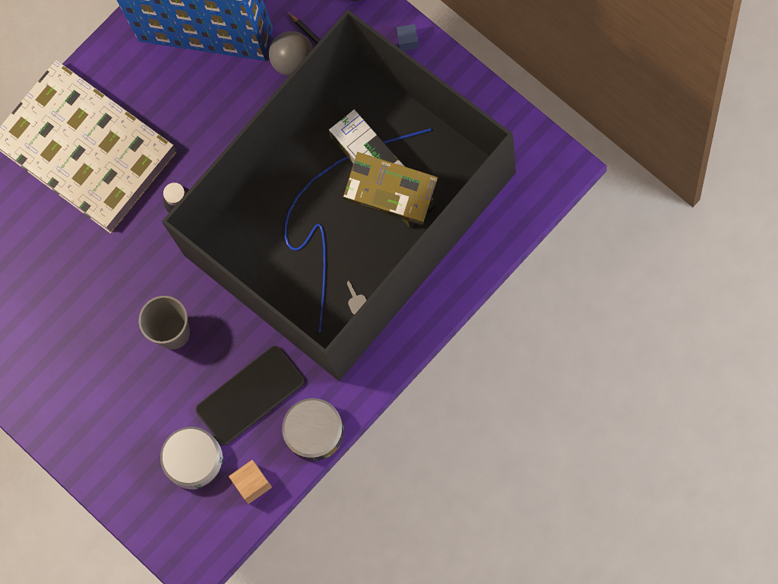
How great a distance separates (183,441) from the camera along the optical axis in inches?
111.31

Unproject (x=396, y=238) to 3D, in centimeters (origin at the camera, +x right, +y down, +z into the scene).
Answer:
(1.0, -7.8, 291.2)

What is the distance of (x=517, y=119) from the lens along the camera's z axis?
2.947 m

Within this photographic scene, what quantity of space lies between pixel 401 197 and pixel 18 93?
132.4cm

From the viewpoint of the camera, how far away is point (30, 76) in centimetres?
388.0

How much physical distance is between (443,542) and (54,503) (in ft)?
2.342

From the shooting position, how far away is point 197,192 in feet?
9.178

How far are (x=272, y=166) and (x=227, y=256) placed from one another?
15.0 centimetres

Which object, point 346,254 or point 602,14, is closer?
point 346,254

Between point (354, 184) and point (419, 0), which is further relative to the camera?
point (419, 0)

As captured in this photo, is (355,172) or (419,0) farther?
(419,0)

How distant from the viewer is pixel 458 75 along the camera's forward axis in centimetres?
297.3

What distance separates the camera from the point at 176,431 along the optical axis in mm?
2834

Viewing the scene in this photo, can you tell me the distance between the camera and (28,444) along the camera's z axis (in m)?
2.882

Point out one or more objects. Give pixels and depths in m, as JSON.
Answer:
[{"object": "can", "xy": [313, 429], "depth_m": 2.816}, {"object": "block", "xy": [250, 481], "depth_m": 2.798}]

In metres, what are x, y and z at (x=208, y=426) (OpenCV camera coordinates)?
(-0.257, 0.191, 2.858)

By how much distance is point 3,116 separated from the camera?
12.672 feet

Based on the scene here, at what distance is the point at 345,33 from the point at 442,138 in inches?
8.51
